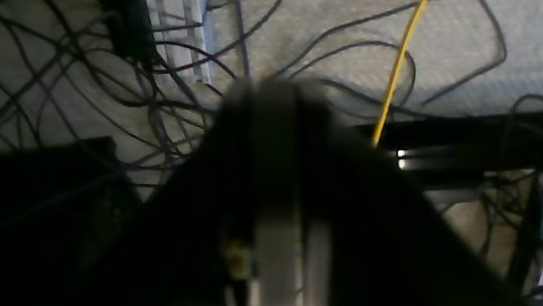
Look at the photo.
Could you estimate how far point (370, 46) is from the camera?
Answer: 73 cm.
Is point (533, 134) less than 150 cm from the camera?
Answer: Yes.
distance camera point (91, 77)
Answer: 79 cm.
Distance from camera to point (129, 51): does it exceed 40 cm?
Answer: Yes.
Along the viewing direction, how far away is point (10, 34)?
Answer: 75 cm.
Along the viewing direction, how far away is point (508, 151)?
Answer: 78 cm.
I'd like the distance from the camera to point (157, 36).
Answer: 70 cm.
